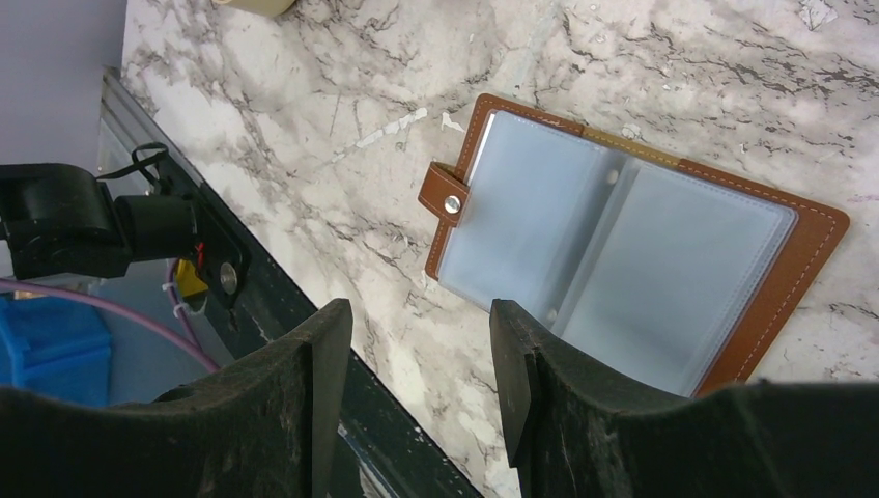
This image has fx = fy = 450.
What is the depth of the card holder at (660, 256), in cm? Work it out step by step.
Real span ≈ 16.7 cm
Edge pixels: (422, 189), (789, 312)
Span in pixels = √((789 - 422)² + (312 - 189)²) = 387 px
Distance = focal length · real span / span in pixels = 450 · 16.7 / 387 = 19.4 cm
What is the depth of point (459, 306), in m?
0.260
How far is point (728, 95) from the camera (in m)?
0.168
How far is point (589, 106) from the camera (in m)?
0.201
